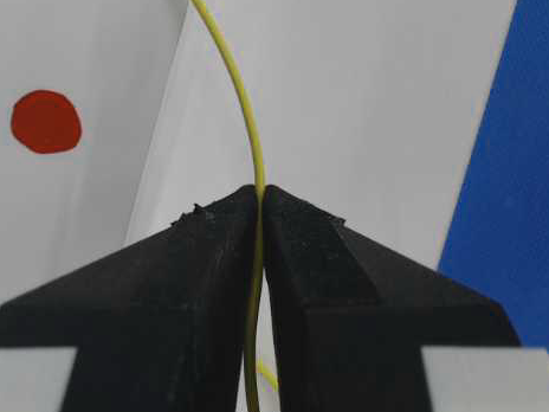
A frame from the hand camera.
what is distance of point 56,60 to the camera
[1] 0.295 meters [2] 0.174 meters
[2] 0.174 meters
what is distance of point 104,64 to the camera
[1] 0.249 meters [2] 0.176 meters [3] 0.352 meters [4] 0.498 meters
[2] 0.176 meters
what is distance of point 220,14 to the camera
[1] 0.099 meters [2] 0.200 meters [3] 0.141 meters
[2] 0.200 meters
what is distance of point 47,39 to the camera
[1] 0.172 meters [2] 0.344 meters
[1] 0.172 meters
